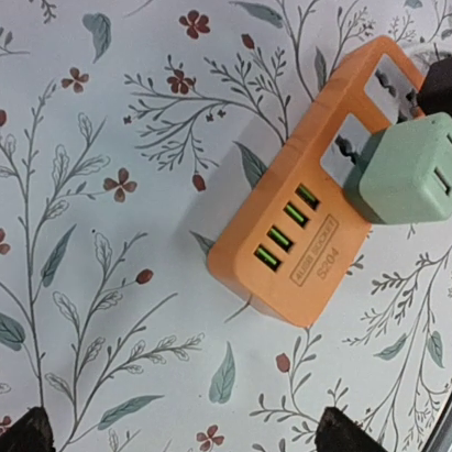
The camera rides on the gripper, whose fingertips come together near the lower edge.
> Alignment to the pale green USB adapter at (408, 177), two components please: lateral and vertical.
[A] right 3 in; up 2 in [B] left 3 in; up 2 in [C] left 3 in; down 2 in [D] right 3 in; down 2 in
[A] right 3 in; up 2 in
> My fingers need to get to the orange power strip at (286, 252). Left or right, up or down, forward or back, by how much each?
[A] left 2 in; up 1 in; forward 3 in [B] right 2 in; up 1 in; forward 3 in
[B] right 2 in; up 1 in; forward 3 in
> Teleop check — nudging the hand 3.9 in forward, would it still be short of the pale green USB adapter at (408, 177)?
[A] No [B] Yes
[A] No
